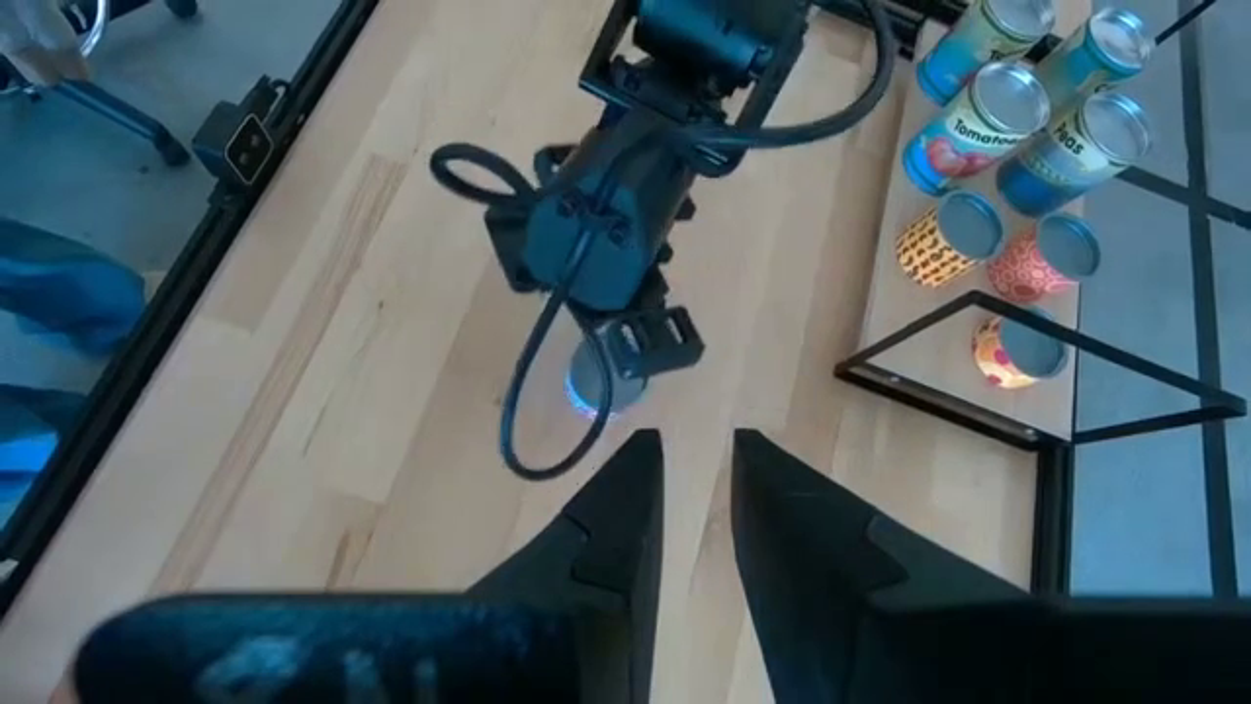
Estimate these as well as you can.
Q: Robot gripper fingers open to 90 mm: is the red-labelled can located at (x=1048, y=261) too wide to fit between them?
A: no
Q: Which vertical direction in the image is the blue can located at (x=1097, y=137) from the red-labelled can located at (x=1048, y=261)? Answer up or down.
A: up
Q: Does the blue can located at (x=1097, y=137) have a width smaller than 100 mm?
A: yes
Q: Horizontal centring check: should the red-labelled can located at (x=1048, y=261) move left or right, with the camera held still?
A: left
